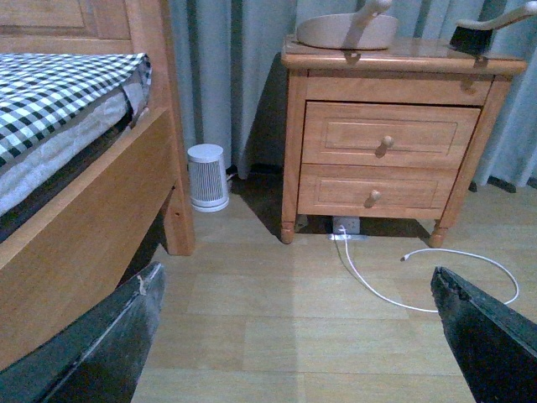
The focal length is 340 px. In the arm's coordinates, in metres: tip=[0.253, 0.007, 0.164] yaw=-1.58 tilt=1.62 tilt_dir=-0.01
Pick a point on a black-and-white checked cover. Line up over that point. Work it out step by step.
Black-and-white checked cover: pixel (45, 88)
Going straight down, the gripper lands: below the picture
Offset right in the picture ≈ -0.273 m
Offset up in the picture ≈ 0.333 m
Picture right, in the arm's axes = (cos(yaw), sin(yaw)) = (cos(-1.58), sin(-1.58)) = (-0.009, -1.000)
Picture up, in the arm's axes = (-sin(yaw), cos(yaw)) = (1.000, -0.009)
Move = offset right × picture right + offset up × picture up = -0.273 × (-0.009, -1.000) + 0.333 × (1.000, -0.009) = (0.335, 0.270) m
Goal = tip + move = (0.253, 0.007) + (0.335, 0.270) = (0.588, 0.277) m
Distance to move = √(0.335² + 0.270²) = 0.430 m
Lined up already (within 0.02 m)? 0.430 ≥ 0.02, so no
